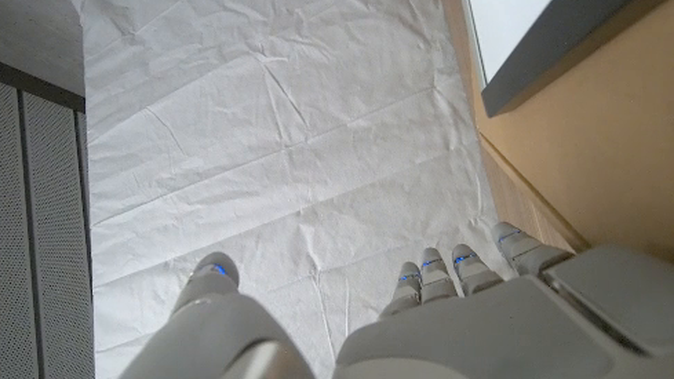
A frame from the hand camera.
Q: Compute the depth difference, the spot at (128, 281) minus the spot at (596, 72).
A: Around 56.5 cm
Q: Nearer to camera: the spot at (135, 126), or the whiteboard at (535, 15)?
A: The whiteboard at (535, 15)
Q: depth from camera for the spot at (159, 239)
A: Around 64.7 cm
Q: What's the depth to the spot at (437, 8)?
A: Around 56.3 cm
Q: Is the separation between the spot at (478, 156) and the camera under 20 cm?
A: No
